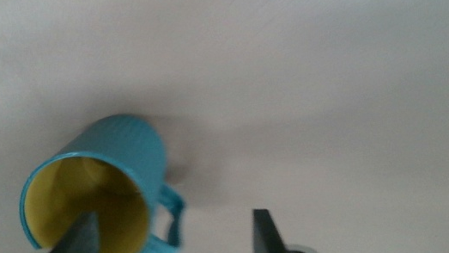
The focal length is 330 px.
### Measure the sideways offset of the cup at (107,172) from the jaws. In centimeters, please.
6.3 centimeters to the left.

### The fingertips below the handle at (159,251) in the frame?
No.

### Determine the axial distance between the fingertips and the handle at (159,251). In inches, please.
2.2 inches.

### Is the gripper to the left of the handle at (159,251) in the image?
No.

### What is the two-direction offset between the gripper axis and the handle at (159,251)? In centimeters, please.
1.4 centimeters to the left; 5.0 centimeters down.

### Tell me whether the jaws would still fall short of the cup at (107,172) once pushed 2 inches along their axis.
Yes.

